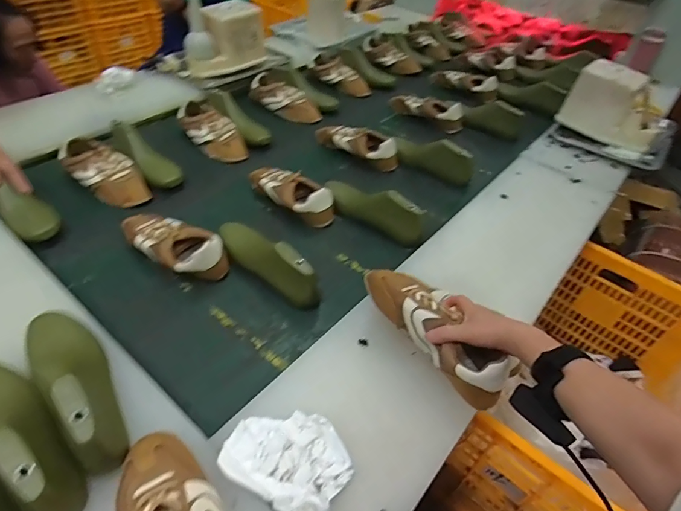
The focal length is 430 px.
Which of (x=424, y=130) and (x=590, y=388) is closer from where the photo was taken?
(x=590, y=388)

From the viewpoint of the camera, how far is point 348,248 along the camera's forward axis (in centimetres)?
92.6

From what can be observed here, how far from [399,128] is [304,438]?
3.313 ft

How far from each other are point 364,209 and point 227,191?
0.333 metres

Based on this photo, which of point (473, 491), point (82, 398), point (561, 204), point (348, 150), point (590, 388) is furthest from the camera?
point (348, 150)

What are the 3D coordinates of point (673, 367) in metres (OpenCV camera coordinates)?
(0.841, 0.283, 1.078)

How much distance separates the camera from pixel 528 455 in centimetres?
67.3

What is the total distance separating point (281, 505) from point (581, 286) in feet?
3.182

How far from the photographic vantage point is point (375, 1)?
224.6cm

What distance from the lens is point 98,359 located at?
1.888ft

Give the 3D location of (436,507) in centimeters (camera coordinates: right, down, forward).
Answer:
(23.8, 62.1, 105.4)

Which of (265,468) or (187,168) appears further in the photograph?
(187,168)

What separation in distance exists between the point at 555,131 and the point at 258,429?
112.8 centimetres

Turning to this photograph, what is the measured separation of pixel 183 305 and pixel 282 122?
70.7cm

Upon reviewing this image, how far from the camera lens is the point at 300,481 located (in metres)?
0.499

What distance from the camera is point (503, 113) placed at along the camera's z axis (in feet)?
4.149

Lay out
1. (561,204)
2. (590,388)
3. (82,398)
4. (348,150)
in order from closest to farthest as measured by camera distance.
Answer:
(590,388) < (82,398) < (561,204) < (348,150)

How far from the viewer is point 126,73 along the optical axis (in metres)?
1.240

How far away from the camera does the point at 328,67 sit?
4.729 feet

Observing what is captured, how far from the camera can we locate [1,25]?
1.221m

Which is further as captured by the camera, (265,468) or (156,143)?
(156,143)

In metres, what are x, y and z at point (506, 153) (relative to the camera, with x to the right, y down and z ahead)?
(0.511, -0.316, 1.318)

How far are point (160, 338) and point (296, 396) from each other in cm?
24.1
